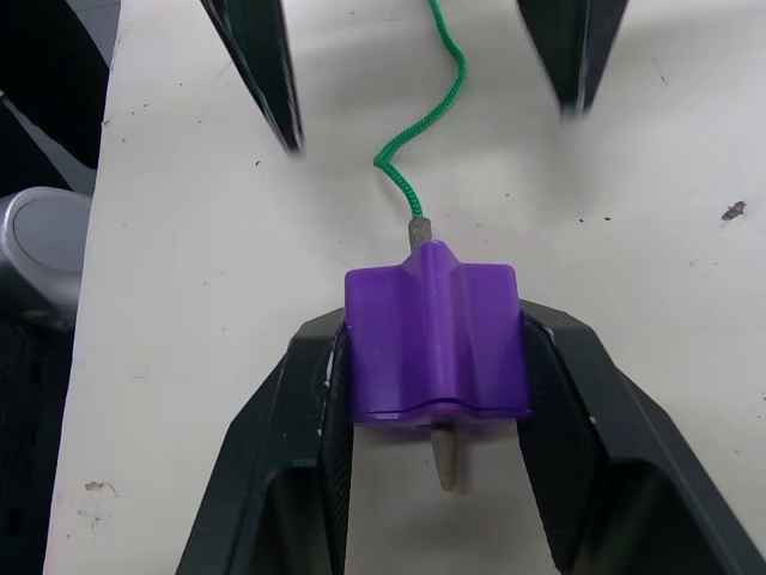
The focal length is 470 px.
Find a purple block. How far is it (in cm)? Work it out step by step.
Location: (432, 320)
Edges: (350, 338), (521, 326)
Apparent size = √((521 − 350)² + (338 − 326)²) = 171 px
Actual size ≈ 3.0 cm
Depth = focal length × actual size / apparent size = 470 × 3.0 / 171 = 8.2 cm
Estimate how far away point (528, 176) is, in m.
0.120
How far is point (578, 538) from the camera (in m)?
0.062
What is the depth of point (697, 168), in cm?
11.6
